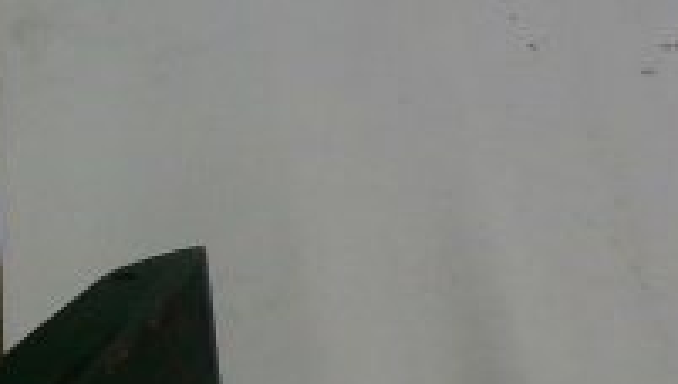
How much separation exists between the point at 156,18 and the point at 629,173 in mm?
176

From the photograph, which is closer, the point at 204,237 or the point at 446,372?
the point at 446,372

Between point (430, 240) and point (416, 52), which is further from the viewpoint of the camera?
point (416, 52)

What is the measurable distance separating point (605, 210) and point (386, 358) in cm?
8.6

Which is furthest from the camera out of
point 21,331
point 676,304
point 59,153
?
point 59,153

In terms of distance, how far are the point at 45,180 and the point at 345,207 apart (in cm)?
10.1

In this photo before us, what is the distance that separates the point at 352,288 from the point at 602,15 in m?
0.132

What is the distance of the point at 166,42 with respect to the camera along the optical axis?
0.277m

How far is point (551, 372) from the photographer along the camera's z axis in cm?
21.6

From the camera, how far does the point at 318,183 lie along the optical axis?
0.250 metres

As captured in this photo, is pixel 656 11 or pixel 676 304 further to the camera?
pixel 656 11

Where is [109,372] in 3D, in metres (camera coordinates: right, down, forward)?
(-0.021, 0.017, 0.074)

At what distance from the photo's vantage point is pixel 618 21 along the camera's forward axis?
0.835 ft

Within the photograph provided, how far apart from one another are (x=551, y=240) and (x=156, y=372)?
0.172 meters

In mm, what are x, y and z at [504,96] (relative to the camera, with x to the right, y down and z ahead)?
(58, -33, 251)

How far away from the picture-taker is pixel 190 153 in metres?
0.260

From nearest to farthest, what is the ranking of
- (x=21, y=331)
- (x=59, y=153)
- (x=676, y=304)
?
1. (x=676, y=304)
2. (x=21, y=331)
3. (x=59, y=153)

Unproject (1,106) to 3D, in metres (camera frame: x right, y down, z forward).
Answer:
(-0.114, -0.029, 0.277)

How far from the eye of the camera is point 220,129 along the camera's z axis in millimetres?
262

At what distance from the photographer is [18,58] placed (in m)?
0.283

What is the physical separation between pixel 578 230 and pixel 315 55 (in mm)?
110

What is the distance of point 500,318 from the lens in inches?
8.83

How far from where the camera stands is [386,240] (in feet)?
0.784
